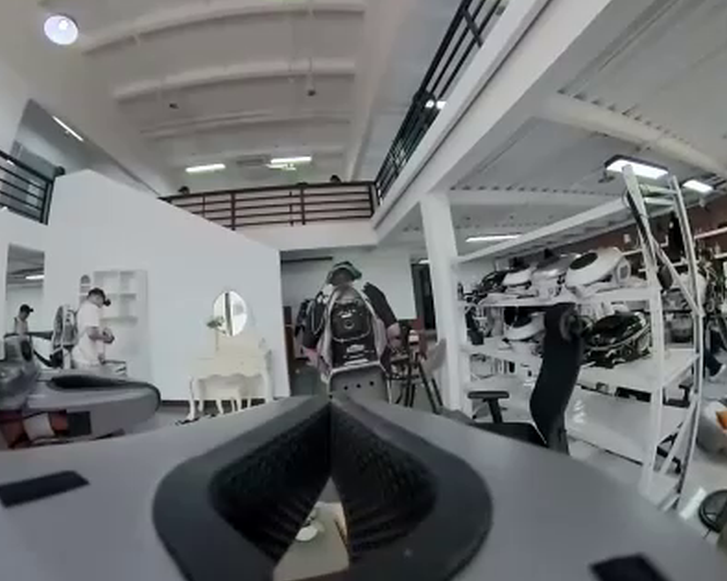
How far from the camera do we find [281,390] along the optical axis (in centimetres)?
339.3

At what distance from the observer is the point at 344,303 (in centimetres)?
154.7

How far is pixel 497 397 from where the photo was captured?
5.200ft

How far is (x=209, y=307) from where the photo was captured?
3.31 metres

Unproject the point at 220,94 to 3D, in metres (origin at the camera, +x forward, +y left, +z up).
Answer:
(4.794, 3.102, 4.293)

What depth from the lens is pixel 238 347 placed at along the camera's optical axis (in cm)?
318.2

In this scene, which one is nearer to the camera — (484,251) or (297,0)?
(484,251)

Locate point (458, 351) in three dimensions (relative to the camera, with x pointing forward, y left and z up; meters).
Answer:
(2.854, -0.982, -0.635)

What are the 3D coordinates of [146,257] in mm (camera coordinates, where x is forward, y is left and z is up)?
(3107, 2907, 393)

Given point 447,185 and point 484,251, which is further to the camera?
point 447,185

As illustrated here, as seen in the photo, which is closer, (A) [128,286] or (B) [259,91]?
(A) [128,286]

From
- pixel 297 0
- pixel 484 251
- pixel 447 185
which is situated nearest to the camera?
pixel 484 251

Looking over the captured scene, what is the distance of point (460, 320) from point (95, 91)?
25.893ft

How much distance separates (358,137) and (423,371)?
5.40m

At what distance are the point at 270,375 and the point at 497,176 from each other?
372.7cm

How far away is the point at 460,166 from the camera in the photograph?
2320 mm

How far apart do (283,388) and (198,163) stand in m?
7.34

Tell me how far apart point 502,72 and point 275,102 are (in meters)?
5.76

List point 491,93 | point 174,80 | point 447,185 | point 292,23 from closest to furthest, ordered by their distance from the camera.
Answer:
point 491,93 < point 447,185 < point 292,23 < point 174,80

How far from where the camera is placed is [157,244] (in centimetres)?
316.6

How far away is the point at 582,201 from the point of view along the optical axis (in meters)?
3.96

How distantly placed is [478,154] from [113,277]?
4.49 meters

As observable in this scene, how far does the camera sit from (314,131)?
675.4cm
